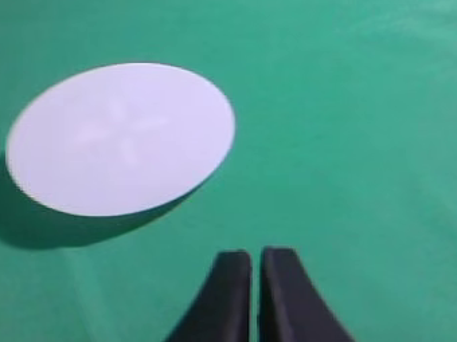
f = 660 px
Hey, is the white round plate at (121, 138) within 0.5 m of your fingertips right now?
=> yes
